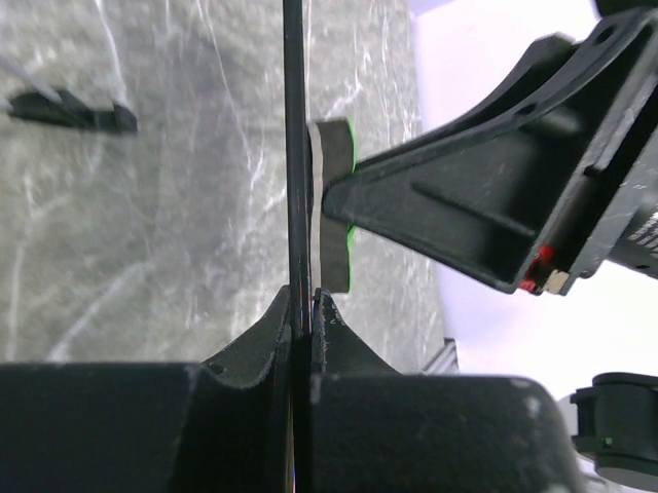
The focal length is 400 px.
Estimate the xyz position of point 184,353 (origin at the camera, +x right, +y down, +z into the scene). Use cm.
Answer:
(-12.3, 9.0, 34.4)

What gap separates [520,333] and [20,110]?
876mm

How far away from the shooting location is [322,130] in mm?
151

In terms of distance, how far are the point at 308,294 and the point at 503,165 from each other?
0.297 ft

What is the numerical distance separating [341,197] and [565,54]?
0.379 feet

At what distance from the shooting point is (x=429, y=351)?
0.800 m

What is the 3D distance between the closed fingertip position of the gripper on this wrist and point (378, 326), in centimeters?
49.9

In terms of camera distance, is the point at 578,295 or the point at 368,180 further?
the point at 578,295

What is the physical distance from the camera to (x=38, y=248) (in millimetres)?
258

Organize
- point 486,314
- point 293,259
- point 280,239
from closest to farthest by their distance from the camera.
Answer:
point 293,259 → point 280,239 → point 486,314

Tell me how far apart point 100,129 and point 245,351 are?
0.911 ft

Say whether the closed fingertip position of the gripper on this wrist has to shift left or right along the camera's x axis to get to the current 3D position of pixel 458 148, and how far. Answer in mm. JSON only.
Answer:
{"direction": "right", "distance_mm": 54}

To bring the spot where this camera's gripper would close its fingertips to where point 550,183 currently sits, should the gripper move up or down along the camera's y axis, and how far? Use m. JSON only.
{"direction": "up", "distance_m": 0.042}

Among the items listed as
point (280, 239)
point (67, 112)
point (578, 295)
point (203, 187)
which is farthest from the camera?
point (578, 295)

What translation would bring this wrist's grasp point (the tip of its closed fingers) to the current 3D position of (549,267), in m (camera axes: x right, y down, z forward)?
(0.090, -0.011, 0.002)

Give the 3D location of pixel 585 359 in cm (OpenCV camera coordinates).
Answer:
(50.3, 21.6, 77.6)

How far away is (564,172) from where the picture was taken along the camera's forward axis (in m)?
0.141

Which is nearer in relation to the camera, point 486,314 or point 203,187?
point 203,187

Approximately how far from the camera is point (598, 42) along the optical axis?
0.137 meters

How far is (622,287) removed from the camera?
0.718 meters

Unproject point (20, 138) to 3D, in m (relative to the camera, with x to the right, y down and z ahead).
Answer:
(-0.195, -0.071, 0.253)

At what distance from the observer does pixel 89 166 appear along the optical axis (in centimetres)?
28.6

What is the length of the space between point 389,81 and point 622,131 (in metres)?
0.618

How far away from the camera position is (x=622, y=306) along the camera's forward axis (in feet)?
2.373

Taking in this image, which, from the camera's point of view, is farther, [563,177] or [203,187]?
[203,187]

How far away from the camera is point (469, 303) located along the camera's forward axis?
884mm

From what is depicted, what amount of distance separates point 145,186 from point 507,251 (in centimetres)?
27.7
